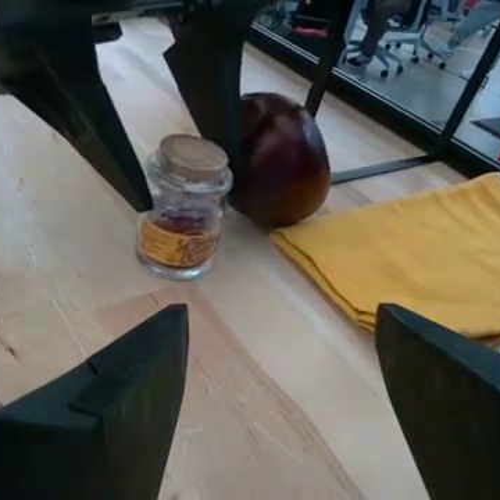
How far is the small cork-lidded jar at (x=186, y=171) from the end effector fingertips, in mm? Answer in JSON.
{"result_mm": 107}
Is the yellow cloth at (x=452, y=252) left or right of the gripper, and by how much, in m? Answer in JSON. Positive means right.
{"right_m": 0.121}
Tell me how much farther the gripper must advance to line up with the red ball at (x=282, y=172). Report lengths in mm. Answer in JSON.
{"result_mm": 135}
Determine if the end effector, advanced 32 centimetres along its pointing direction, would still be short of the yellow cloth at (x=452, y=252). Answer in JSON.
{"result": false}
